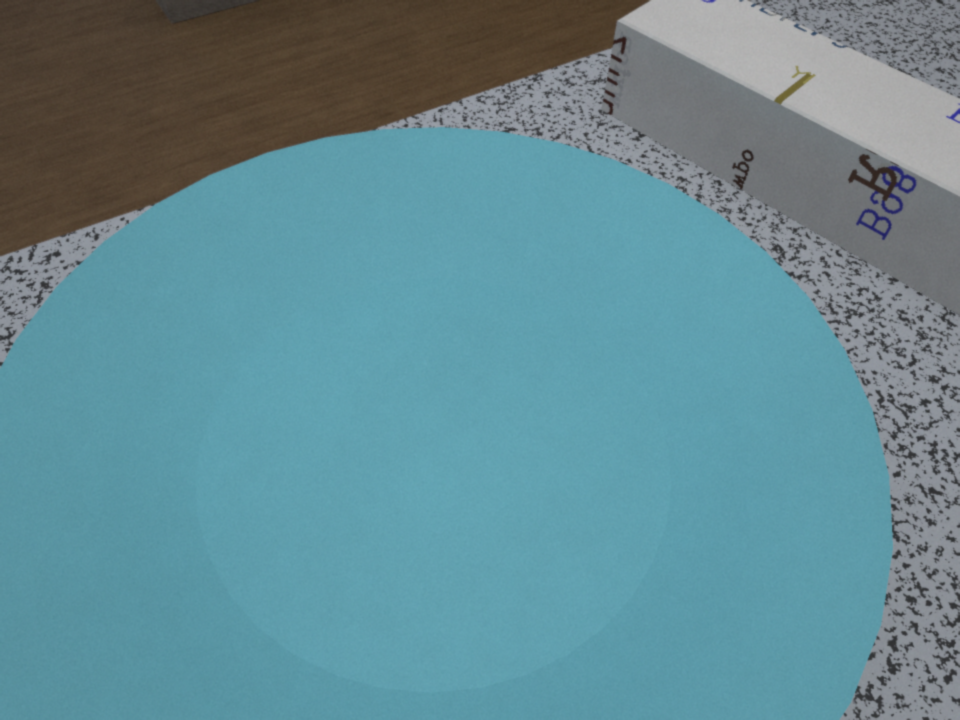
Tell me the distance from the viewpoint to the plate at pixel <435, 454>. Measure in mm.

204

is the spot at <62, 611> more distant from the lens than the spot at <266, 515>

No.

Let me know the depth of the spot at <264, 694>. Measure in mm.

165

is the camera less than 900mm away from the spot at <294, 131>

No.

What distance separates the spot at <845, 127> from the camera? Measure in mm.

237

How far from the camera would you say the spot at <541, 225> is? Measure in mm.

242

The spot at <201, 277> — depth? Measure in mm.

223

